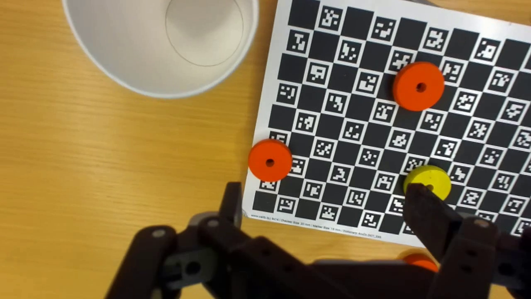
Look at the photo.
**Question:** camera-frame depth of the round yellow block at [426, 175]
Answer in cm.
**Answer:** about 25 centimeters

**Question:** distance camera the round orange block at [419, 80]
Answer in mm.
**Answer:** about 227 millimeters

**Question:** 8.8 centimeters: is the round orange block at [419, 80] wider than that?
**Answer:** nope

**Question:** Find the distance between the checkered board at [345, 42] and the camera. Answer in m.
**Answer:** about 0.23 meters

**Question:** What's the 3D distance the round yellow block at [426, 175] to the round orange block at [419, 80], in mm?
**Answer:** about 80 millimeters

